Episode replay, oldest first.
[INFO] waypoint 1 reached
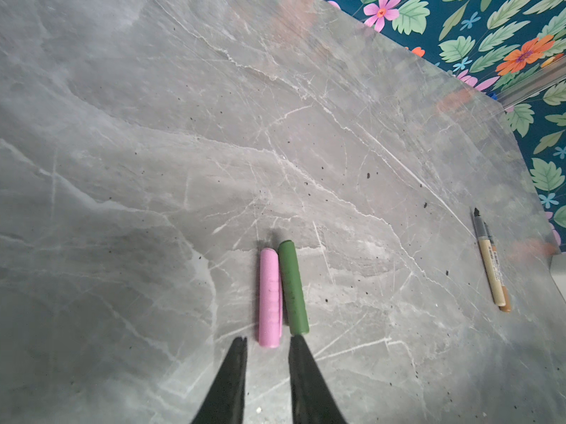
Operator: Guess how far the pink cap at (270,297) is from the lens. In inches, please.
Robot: roughly 6.0 inches
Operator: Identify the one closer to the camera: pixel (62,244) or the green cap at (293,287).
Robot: pixel (62,244)
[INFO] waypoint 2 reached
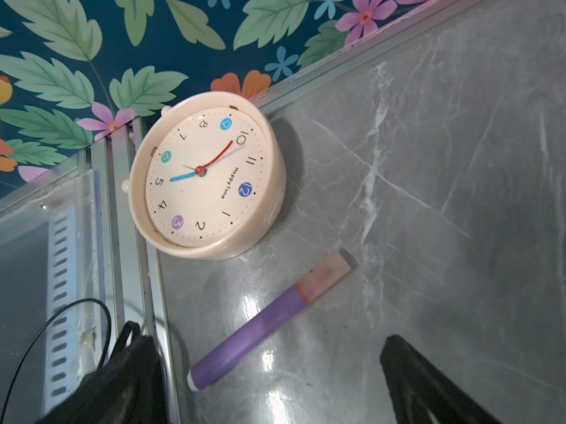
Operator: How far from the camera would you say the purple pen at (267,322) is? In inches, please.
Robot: roughly 6.7 inches
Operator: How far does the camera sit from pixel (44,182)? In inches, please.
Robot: roughly 10.6 inches
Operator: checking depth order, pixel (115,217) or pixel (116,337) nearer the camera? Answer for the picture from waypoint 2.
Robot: pixel (116,337)
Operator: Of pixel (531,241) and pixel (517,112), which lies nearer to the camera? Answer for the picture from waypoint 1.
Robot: pixel (531,241)
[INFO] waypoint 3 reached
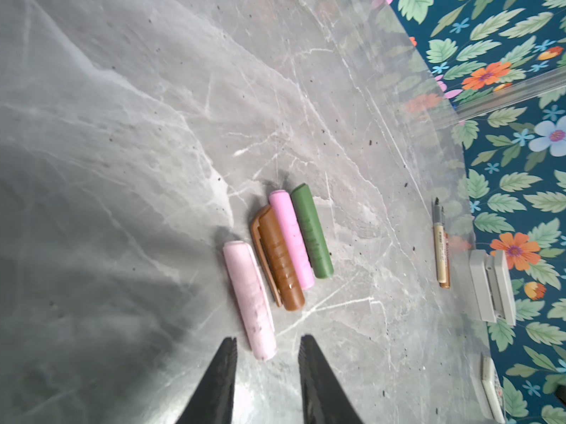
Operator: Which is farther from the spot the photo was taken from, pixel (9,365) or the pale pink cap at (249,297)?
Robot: the pale pink cap at (249,297)
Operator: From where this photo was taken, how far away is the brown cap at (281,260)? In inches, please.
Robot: roughly 5.3 inches
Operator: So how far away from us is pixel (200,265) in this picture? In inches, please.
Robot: roughly 4.4 inches
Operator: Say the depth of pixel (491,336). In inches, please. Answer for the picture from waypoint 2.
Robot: roughly 5.5 inches
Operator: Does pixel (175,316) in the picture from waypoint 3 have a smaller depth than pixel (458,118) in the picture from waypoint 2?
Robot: yes
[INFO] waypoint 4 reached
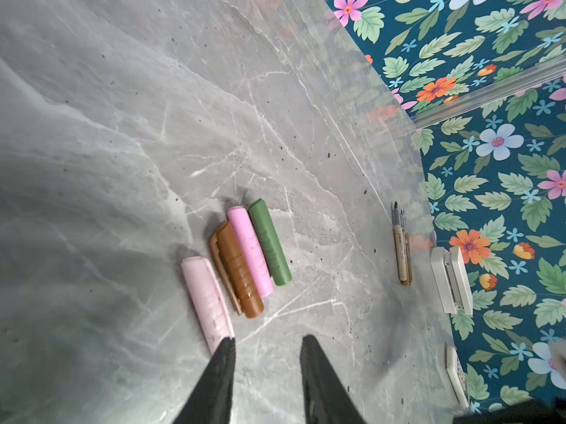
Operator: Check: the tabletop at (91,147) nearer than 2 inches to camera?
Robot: no
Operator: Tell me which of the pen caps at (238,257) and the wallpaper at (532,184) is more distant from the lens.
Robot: the wallpaper
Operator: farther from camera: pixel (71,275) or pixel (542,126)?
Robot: pixel (542,126)
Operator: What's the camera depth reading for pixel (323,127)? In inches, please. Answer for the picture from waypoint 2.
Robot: roughly 7.9 inches
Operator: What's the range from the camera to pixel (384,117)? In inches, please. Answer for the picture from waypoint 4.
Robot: roughly 19.3 inches
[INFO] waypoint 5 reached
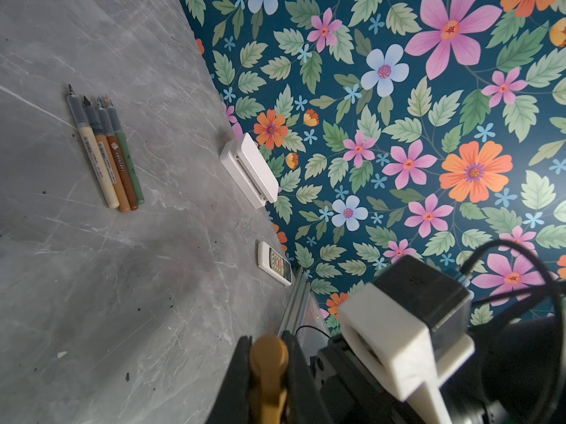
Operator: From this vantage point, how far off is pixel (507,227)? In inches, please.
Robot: roughly 20.7 inches
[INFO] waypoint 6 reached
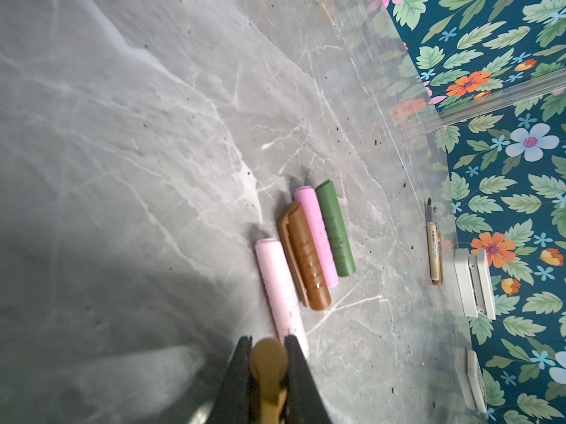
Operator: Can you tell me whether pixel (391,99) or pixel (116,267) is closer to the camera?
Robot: pixel (116,267)
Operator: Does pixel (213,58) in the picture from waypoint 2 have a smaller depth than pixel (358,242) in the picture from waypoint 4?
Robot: yes
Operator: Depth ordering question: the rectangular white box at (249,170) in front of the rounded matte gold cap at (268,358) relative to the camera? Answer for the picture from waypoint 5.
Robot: no
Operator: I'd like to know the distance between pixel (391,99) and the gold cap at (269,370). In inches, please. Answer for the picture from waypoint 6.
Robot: roughly 14.2 inches
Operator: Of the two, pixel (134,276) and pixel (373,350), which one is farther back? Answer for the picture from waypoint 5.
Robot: pixel (134,276)
